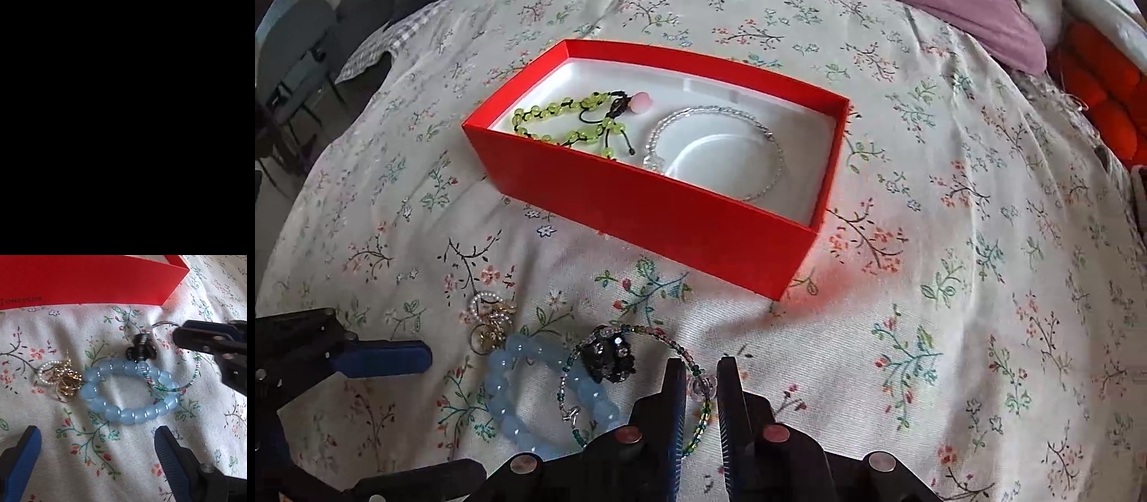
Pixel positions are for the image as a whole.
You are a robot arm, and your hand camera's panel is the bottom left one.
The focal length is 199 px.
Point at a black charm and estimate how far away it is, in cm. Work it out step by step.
Location: (140, 348)
Opposite edges: (137, 334), (142, 361)
Span in pixels = √((142 − 137)² + (361 − 334)²) = 27 px
Real span ≈ 2.2 cm
Depth = focal length × real span ÷ span in pixels = 199 × 2.2 ÷ 27 = 16.2 cm
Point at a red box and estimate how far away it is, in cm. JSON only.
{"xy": [79, 279], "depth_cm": 14.0}
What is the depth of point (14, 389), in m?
0.123
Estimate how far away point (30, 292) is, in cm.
13.7
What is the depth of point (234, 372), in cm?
9.3
